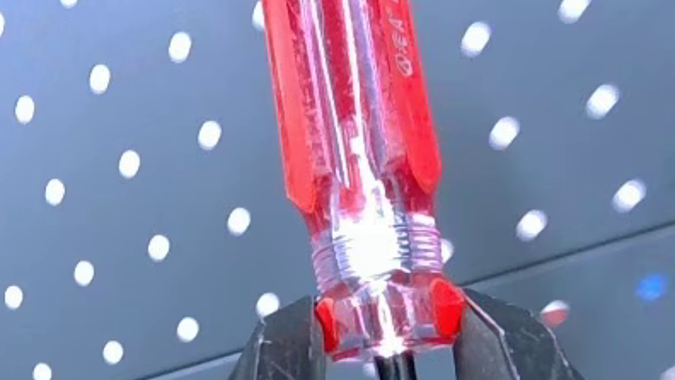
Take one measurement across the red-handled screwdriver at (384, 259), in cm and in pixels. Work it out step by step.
Physical span: about 2.0 cm
Edge pixels: (316, 271), (440, 251)
Apparent span = sqrt((440 - 316)^2 + (271 - 251)^2) = 126 px
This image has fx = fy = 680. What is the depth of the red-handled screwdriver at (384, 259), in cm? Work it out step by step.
Depth = focal length * physical span / apparent span = 680 * 2.0 / 126 = 10.8 cm
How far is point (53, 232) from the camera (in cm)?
19.4
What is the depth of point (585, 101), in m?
0.17
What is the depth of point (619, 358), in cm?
17.7
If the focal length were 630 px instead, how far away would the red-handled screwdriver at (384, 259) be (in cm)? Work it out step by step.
Depth = focal length * physical span / apparent span = 630 * 2.0 / 126 = 10.0 cm
